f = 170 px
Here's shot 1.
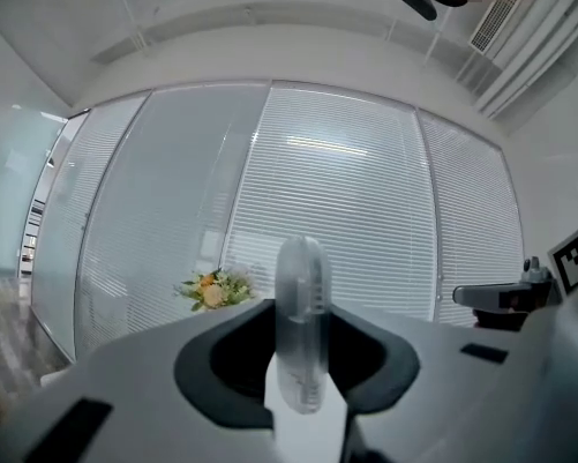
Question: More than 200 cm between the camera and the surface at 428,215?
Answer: No.

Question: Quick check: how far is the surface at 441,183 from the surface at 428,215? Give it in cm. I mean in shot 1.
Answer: About 25.1 cm.

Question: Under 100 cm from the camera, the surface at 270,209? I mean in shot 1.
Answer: Yes.

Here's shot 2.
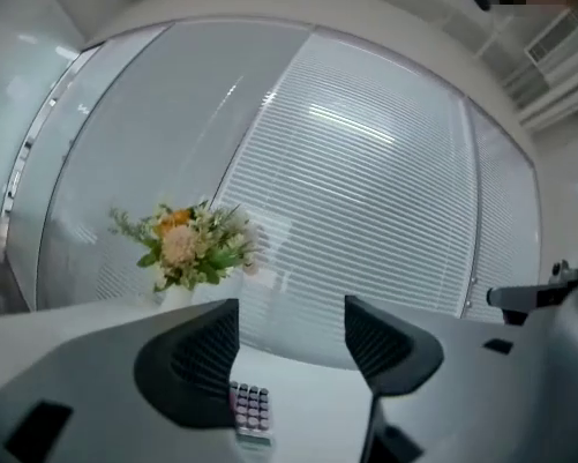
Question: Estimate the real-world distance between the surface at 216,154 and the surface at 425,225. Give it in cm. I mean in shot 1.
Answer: About 115.1 cm.

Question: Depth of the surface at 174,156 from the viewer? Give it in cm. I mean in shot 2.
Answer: About 52.5 cm.

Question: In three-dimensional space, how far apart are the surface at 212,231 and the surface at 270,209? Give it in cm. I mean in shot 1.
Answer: About 28.4 cm.

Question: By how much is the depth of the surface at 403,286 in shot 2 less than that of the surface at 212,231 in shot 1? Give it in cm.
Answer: 23.7 cm.

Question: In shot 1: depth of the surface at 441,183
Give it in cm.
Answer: About 78.8 cm.

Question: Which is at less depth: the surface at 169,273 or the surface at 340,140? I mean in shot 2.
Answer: The surface at 169,273.

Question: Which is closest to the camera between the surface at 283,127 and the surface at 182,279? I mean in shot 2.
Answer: The surface at 182,279.

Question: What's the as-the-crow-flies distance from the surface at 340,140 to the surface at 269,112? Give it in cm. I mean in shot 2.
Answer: About 28.7 cm.

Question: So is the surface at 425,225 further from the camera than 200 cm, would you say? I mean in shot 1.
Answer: No.

